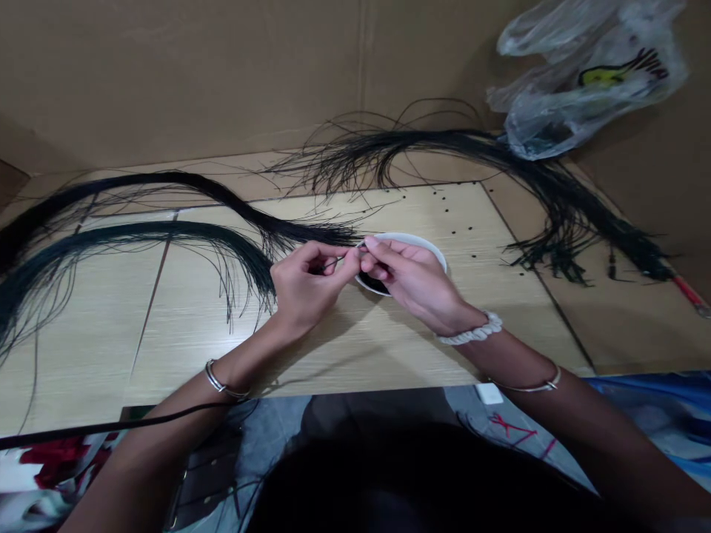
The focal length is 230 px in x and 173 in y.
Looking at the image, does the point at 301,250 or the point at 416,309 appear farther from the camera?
the point at 416,309

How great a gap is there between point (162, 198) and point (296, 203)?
0.256 metres

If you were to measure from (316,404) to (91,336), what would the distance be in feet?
1.246

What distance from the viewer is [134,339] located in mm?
280

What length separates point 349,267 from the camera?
218 millimetres

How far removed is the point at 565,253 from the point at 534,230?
0.189 feet

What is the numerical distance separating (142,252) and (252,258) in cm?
19.4

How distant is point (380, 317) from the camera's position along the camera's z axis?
30.9cm

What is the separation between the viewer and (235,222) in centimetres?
37.0

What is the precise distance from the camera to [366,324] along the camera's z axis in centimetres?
30.3

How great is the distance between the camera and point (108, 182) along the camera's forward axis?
403 mm

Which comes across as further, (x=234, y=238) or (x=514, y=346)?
(x=234, y=238)

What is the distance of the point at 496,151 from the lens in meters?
0.469

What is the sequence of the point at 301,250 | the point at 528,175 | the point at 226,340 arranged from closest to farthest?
1. the point at 301,250
2. the point at 226,340
3. the point at 528,175

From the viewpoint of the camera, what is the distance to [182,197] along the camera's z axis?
394 mm

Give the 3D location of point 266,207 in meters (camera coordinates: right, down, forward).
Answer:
(-0.156, -0.137, 0.386)

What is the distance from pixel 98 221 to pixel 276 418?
1016 millimetres

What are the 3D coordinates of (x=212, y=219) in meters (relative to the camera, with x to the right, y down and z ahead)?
(-0.248, -0.109, 0.375)

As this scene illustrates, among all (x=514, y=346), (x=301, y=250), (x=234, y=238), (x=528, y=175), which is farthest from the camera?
(x=528, y=175)

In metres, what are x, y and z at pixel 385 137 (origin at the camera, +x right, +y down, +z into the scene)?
(0.056, -0.342, 0.475)

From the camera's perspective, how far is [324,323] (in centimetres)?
30.2

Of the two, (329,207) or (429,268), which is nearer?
(429,268)

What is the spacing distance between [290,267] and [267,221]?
0.225 metres
